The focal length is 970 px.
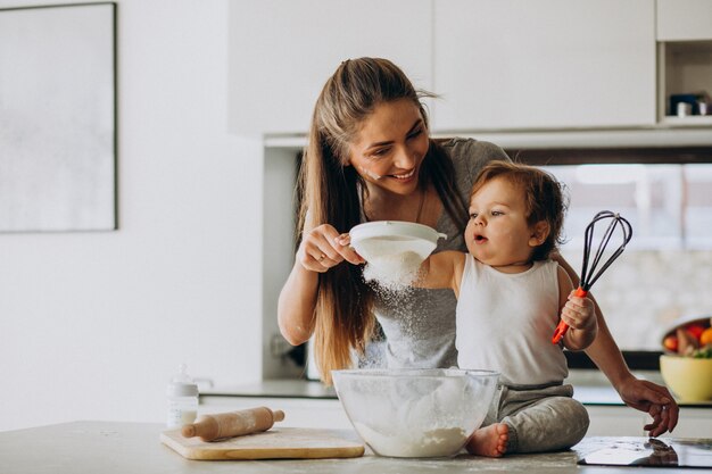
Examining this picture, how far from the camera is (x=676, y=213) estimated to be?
315cm

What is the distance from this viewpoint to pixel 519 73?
2633 millimetres

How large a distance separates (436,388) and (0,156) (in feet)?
7.66

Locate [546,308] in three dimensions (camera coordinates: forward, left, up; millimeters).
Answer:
(1486, -291, -110)

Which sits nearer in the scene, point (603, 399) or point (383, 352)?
point (383, 352)

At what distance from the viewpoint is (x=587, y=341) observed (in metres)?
1.43

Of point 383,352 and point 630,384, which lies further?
point 383,352

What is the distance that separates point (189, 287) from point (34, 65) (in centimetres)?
88

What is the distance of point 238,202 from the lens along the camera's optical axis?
2.95m

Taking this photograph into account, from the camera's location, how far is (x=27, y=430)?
1525 mm

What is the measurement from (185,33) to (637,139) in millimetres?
1401

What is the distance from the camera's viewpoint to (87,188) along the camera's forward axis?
304 centimetres

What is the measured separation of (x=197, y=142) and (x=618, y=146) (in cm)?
129

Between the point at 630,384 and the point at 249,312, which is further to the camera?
the point at 249,312

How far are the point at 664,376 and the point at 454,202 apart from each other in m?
1.04

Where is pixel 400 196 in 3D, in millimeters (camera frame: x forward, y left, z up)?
(1817, -84, 77)

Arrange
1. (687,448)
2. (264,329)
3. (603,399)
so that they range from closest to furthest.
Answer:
1. (687,448)
2. (603,399)
3. (264,329)

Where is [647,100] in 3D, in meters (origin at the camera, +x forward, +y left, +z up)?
(2.58, -0.77, 0.36)

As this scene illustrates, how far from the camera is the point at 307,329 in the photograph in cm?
172

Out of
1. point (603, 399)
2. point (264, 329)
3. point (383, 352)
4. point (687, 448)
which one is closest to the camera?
point (687, 448)

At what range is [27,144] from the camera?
3102 mm

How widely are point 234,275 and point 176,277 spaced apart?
0.19 m

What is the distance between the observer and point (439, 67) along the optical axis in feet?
8.75
